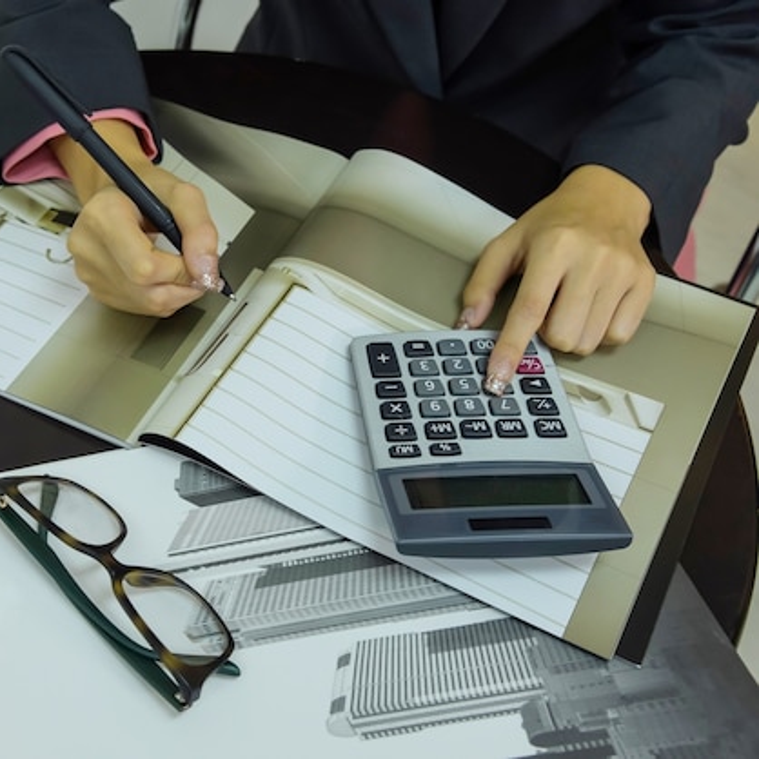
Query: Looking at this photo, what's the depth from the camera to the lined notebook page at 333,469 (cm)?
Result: Approximately 70.1 cm.
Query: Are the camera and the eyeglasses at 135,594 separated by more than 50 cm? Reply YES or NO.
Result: YES
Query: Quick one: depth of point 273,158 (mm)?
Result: Maybe 848 mm.
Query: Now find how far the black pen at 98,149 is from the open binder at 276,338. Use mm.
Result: It comes to 123 mm.
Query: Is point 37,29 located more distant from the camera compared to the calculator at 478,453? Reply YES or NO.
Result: YES
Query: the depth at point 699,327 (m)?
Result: That's 0.757 m.
